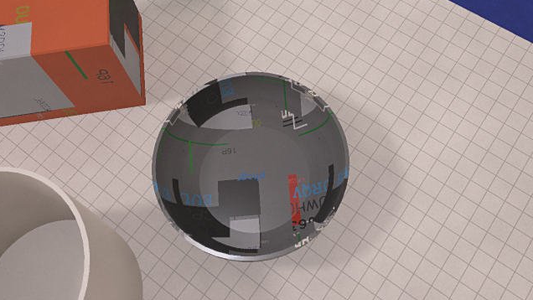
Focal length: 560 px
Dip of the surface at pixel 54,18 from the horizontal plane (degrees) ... 0
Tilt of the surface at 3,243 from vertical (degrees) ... 2
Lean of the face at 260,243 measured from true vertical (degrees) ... 47
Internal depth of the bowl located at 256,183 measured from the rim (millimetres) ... 27
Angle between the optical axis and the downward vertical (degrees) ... 20
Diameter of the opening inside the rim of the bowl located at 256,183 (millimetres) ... 86
